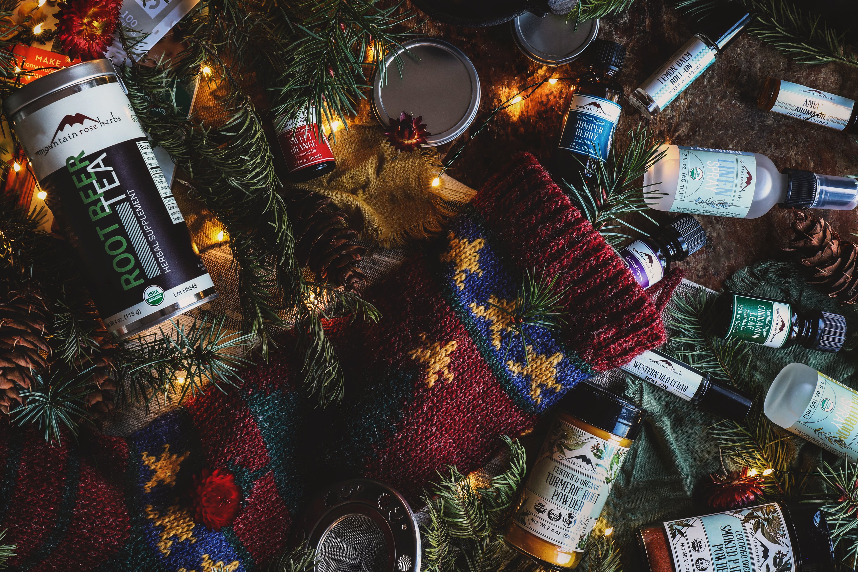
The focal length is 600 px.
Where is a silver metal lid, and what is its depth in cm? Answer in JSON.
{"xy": [429, 88], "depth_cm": 34.4}
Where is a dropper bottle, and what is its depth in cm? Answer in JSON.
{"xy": [776, 322], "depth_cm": 34.9}
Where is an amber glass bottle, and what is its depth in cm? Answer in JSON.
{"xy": [589, 115], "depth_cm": 32.5}
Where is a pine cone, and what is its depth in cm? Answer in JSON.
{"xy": [326, 241], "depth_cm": 30.6}
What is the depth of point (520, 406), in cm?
32.6
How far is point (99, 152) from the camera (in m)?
0.257
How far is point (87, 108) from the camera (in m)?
0.255
